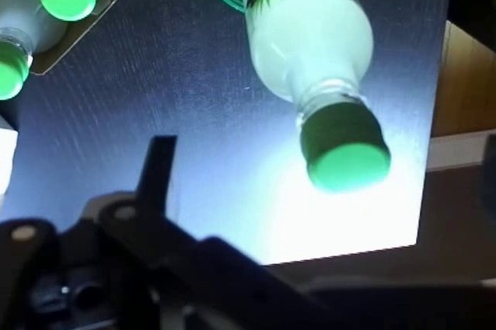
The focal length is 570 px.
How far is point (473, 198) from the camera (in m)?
1.40
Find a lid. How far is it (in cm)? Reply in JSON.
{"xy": [344, 149], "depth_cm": 17.1}
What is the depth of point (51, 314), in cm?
11.2
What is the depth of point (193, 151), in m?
0.53
